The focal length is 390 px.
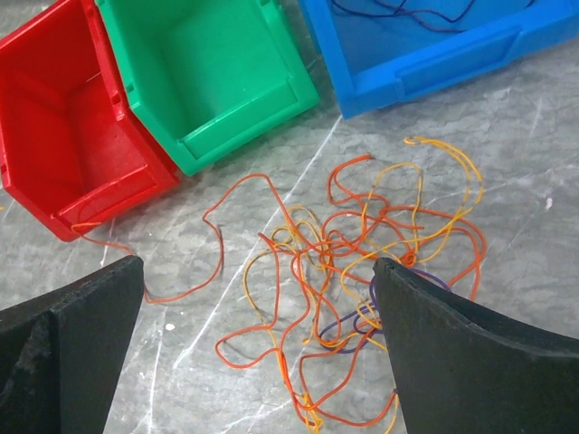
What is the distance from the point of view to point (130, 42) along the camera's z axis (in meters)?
0.304

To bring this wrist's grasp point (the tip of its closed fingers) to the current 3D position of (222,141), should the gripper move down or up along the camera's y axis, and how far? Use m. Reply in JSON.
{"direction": "up", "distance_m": 0.076}

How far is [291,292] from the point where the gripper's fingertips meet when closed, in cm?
15.5

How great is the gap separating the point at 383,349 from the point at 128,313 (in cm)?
19.4

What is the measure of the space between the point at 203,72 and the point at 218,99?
1.35 inches

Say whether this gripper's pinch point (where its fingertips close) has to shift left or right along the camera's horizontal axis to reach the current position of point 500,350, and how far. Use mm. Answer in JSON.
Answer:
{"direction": "right", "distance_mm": 49}

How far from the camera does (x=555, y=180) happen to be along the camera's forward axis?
265 millimetres

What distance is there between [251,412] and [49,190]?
248 millimetres

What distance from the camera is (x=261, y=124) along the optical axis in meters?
0.293

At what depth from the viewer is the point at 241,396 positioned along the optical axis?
0.293 metres

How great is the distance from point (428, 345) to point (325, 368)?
0.649 ft

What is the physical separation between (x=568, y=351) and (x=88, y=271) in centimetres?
37.0

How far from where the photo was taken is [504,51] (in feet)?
0.823

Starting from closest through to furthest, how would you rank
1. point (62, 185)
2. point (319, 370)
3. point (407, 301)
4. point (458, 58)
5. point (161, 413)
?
point (407, 301) → point (458, 58) → point (319, 370) → point (161, 413) → point (62, 185)

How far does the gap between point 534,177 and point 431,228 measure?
7.3 centimetres

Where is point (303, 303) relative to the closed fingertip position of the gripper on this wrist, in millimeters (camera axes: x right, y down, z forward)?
(23, 46, 145)

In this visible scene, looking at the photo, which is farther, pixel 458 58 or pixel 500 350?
pixel 458 58

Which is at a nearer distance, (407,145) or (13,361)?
(13,361)

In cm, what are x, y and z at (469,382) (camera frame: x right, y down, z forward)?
(3.5, 3.3, 7.9)

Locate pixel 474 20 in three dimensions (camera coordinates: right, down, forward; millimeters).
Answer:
(138, -147, 296)

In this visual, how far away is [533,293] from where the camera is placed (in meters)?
0.256

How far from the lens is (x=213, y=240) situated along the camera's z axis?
32.4 cm

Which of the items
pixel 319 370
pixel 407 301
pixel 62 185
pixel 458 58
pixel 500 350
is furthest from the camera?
pixel 62 185

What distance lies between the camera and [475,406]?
0.076 m

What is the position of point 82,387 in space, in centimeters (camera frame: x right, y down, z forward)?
(-5.4, 4.5, 10.0)

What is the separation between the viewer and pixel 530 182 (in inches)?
10.56
